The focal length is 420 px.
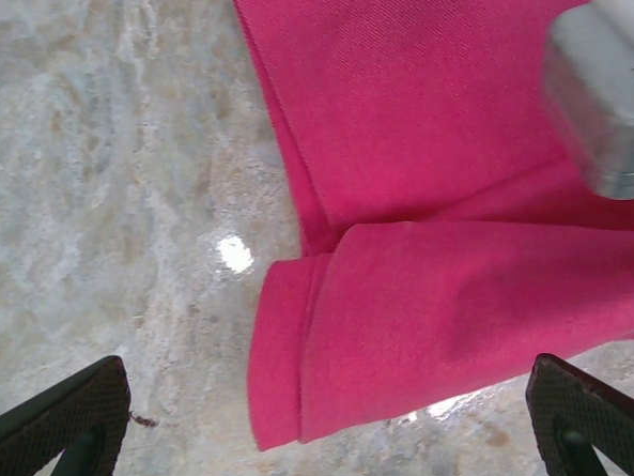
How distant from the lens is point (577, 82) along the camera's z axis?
3.30 inches

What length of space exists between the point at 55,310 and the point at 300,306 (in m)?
0.168

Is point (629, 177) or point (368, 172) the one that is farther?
point (368, 172)

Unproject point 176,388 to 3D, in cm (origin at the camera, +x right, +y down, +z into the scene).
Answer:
(-8.3, 9.0, 25.0)

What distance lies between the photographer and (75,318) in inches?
9.93

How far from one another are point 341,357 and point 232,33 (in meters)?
0.179

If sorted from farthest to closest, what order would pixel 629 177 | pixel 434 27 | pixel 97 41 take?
pixel 97 41 > pixel 434 27 > pixel 629 177

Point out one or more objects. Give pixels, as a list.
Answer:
- pants [430, 317]

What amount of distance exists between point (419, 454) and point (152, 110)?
0.813ft

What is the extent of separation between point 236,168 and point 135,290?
94 millimetres

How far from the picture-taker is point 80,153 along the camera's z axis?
0.794 feet

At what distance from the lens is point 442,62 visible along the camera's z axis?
0.645 ft

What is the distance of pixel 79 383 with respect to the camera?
0.261 feet

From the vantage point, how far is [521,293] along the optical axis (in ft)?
0.530

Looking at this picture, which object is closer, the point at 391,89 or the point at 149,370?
the point at 391,89

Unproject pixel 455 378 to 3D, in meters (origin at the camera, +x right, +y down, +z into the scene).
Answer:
(0.052, 0.053, 0.156)

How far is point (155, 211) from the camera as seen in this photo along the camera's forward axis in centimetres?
24.1

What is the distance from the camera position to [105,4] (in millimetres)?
232
